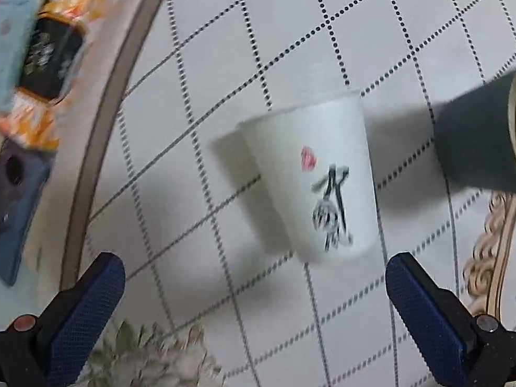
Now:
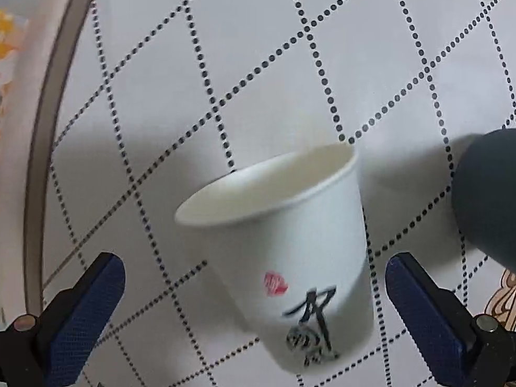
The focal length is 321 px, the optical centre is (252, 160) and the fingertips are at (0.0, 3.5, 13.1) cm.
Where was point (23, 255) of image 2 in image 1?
[74, 193]
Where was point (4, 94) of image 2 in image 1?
[89, 50]
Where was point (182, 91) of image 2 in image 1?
[236, 59]
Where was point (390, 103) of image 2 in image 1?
[386, 75]
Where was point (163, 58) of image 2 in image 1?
[222, 36]
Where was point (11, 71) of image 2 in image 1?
[96, 33]
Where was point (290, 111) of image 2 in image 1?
[314, 76]
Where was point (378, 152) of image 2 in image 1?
[377, 108]
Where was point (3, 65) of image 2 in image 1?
[93, 26]
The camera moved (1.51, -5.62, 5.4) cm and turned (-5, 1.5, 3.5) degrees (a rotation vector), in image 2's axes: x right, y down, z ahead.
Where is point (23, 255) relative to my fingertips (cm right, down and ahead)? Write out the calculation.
Same point in image 1: (74, 193)
Lens distortion: too large to triangulate
Depth by eye ≈ 18.6 cm
Right of the camera ≈ -17.0 cm
Down from the camera ≈ 7.0 cm
Offset = (right, down, depth) − fingertips = (-17.0, 7.0, 18.6) − (0.0, 3.5, 13.1) = (-17.0, 3.5, 5.5) cm
Between the fingers? no
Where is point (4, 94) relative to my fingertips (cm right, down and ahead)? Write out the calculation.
Same point in image 1: (89, 50)
Lens distortion: significant, but it mostly cancels in the depth
With the camera's turn undone = (89, 50) rotated by (5, -1.5, -3.5) degrees = (65, 27)
Disparity in y = 27 − 94 = -67 px
Pixels from centre = 27 − 160 = -133 px
Depth = (focal length × move down − pixels from centre × move ahead) ÷ disparity = (321 × (-5.62) − (-133) × 5.4) ÷ (-67) = (-1804.02 − (-718.2)) ÷ (-67) = -1085.82 ÷ (-67) = 16.2 cm
Right of the camera ≈ -16.4 cm
Down from the camera ≈ -4.3 cm
Offset = (right, down, depth) − fingertips = (-16.4, -4.3, 16.2) − (0.0, 3.5, 13.1) = (-16.4, -7.8, 3.1) cm
Between the fingers? no
